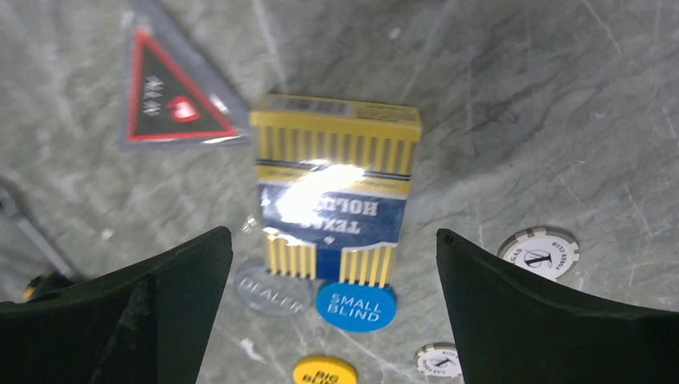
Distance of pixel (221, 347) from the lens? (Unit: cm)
27.0
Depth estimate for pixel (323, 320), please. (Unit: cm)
23.5
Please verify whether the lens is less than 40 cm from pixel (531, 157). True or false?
True
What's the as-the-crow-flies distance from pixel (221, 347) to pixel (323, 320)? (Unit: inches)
3.8
